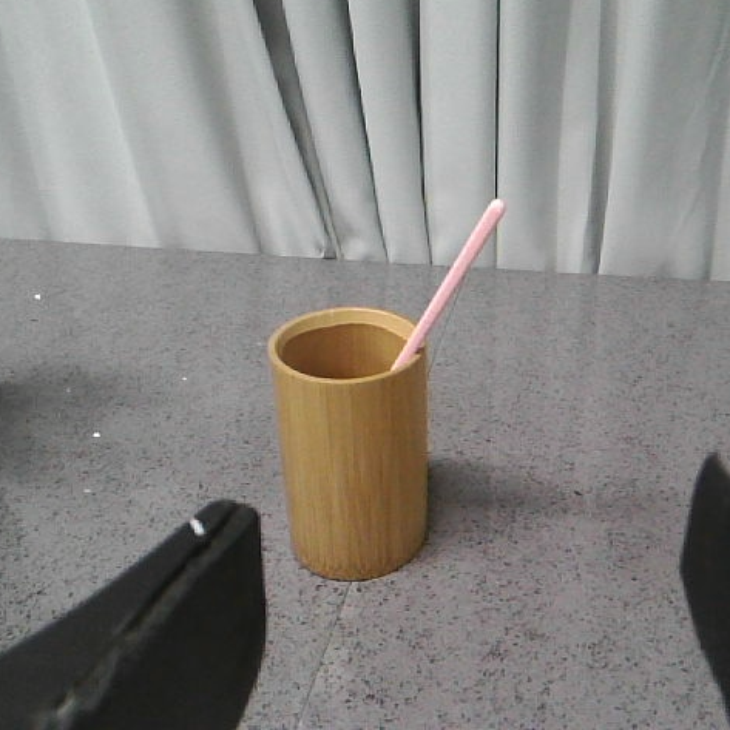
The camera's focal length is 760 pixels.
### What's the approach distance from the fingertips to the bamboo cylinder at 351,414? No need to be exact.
About 0.24 m, forward only.

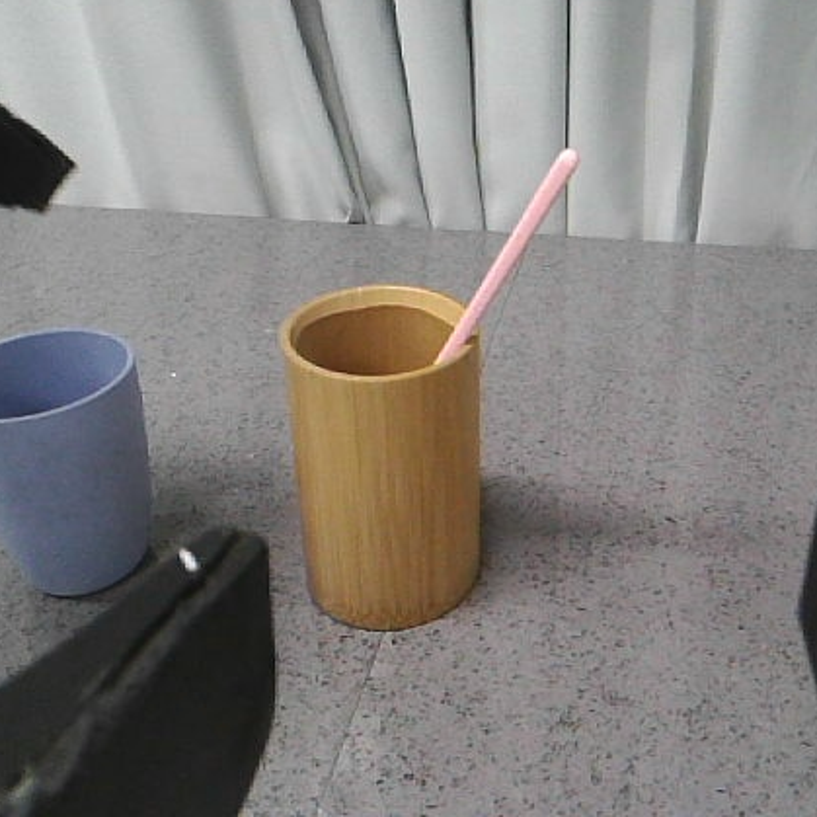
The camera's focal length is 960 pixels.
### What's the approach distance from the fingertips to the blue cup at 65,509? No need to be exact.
About 0.26 m, forward only.

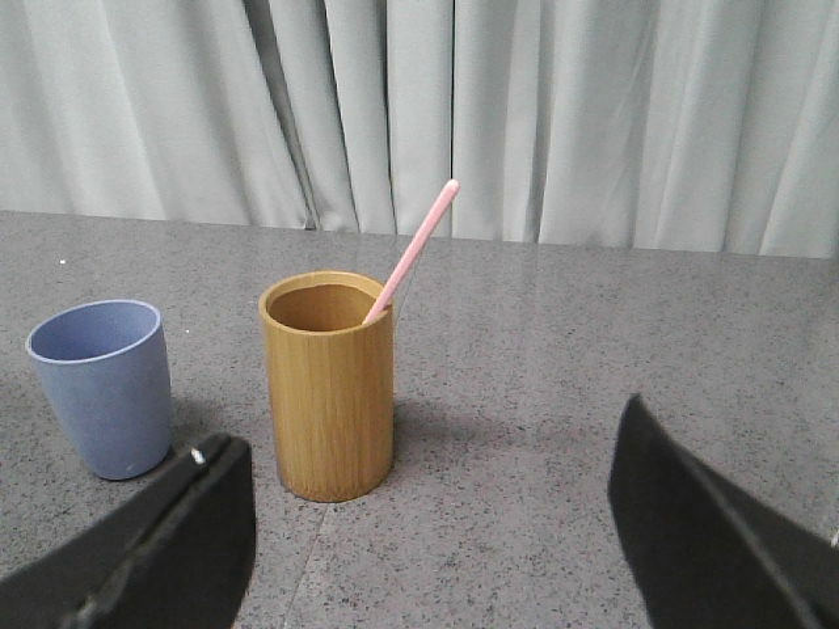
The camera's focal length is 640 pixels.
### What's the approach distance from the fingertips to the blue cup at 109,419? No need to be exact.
About 0.26 m, forward only.

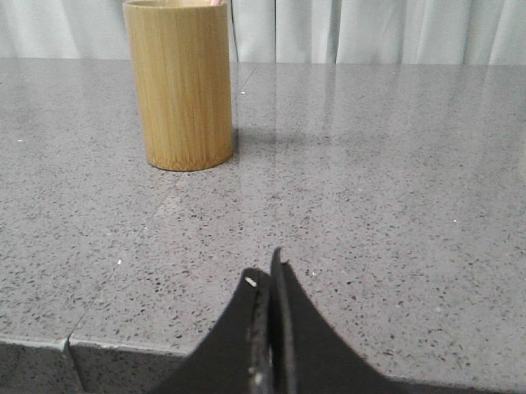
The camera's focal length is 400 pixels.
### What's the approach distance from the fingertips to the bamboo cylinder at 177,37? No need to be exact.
About 0.22 m, forward only.

